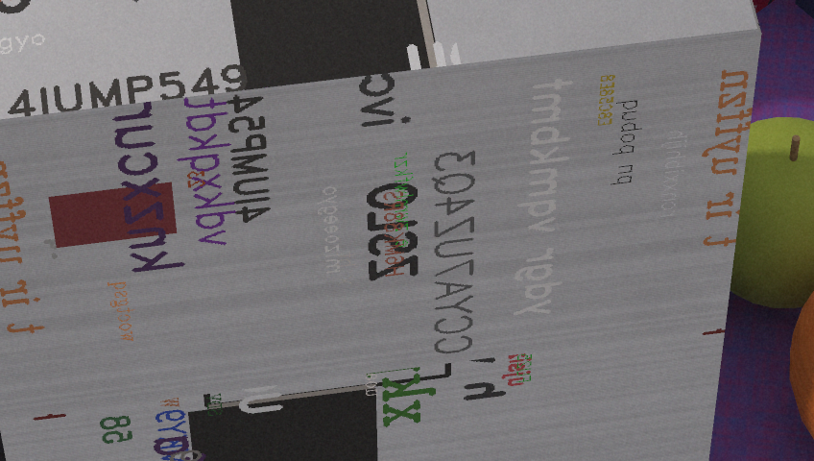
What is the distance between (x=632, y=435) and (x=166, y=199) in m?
0.168

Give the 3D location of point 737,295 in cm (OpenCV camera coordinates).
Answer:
(10.5, 2.1, 104.3)

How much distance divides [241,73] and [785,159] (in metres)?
0.338

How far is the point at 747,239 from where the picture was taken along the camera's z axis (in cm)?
101.7

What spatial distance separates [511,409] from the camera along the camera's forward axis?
2.731ft

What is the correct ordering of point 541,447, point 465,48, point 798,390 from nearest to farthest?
1. point 465,48
2. point 541,447
3. point 798,390

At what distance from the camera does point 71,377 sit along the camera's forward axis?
2.600 ft

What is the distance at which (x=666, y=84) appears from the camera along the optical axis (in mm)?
735

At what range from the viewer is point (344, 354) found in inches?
31.57

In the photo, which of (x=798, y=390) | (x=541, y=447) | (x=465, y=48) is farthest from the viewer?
(x=798, y=390)

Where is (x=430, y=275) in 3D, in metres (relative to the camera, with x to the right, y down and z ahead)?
(0.006, 0.011, 0.781)

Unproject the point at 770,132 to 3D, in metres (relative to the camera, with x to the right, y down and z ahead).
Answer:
(0.114, -0.031, 1.029)

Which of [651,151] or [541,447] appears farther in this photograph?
[541,447]

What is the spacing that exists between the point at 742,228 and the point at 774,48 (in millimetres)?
122

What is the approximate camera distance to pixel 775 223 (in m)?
1.013

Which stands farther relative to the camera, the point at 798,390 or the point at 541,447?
the point at 798,390

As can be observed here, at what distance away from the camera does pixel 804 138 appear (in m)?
1.026

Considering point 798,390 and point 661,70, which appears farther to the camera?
point 798,390

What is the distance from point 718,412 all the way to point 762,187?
7.3 centimetres

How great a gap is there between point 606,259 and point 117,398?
12.5cm

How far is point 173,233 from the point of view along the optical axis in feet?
2.469

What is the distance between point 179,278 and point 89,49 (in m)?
0.069

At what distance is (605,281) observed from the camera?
794 mm
